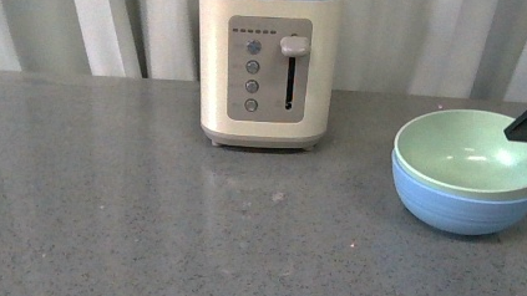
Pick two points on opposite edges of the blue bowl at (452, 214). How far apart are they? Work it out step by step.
Physical size ≈ 10.8 cm
Edge pixels: (395, 186), (524, 216)
Size in the image = √((524 - 395)² + (216 - 186)²) = 132 px
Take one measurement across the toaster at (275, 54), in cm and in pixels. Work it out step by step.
Physical size ≈ 14.0 cm
Edge pixels: (200, 51), (333, 57)
Size in the image = √((333 - 200)² + (57 - 51)²) = 133 px
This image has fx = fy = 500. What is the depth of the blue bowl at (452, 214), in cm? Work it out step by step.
Distance from the camera = focal length × physical size / size in the image = 500 × 10.8 / 132 = 40.9 cm
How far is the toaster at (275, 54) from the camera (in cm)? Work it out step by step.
Distance from the camera = focal length × physical size / size in the image = 500 × 14.0 / 133 = 52.6 cm
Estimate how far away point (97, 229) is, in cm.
44.1
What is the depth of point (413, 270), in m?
0.41
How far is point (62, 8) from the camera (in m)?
0.77
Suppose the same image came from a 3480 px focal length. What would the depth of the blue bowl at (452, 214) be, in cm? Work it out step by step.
Distance from the camera = focal length × physical size / size in the image = 3480 × 10.8 / 132 = 284.7 cm
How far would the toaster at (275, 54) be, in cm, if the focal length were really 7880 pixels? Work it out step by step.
Distance from the camera = focal length × physical size / size in the image = 7880 × 14.0 / 133 = 829.5 cm
